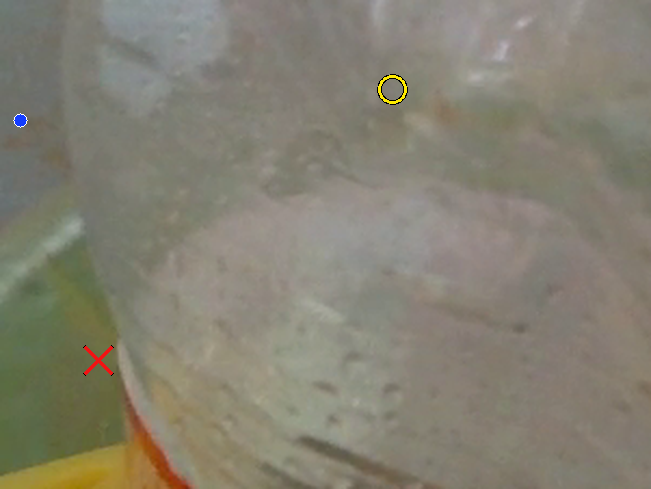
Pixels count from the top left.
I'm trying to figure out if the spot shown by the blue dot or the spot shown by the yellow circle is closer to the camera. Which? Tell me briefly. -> The spot shown by the yellow circle is closest.
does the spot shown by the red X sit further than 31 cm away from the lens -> No
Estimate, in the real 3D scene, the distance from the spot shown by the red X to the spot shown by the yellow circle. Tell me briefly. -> Close to 8.1 cm.
